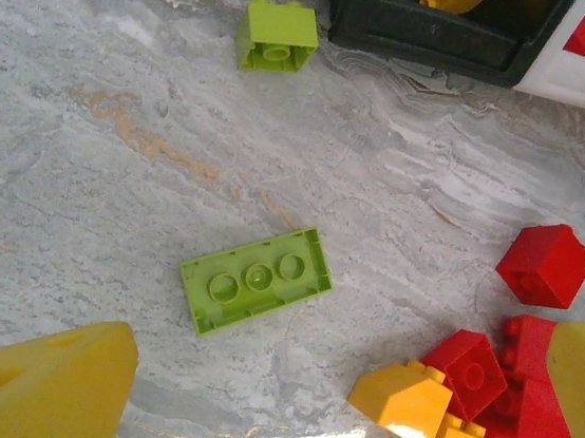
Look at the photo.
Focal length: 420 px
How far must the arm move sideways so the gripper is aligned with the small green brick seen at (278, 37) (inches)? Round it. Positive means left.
1
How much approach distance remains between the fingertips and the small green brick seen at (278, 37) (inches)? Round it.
5
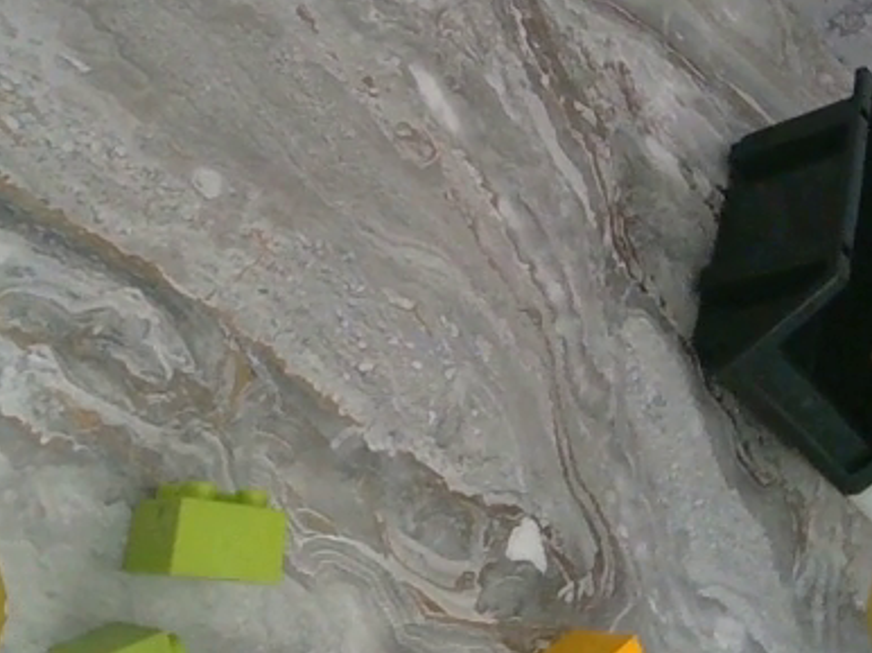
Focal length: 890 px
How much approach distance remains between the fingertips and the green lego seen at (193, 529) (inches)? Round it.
4
